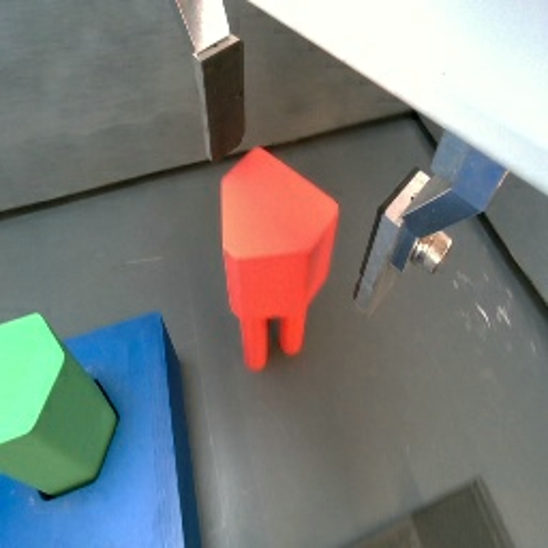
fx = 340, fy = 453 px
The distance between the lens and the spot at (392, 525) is 7 in.
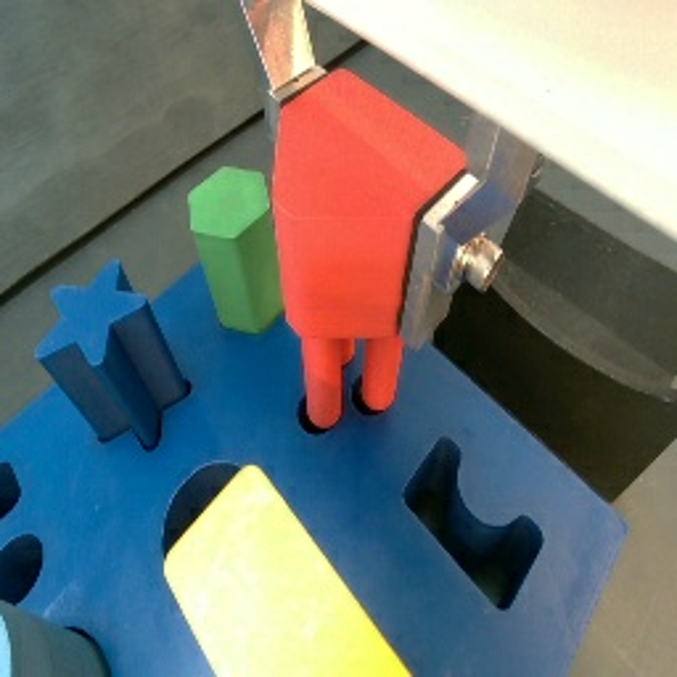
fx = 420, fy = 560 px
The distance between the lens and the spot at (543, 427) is 9 in.
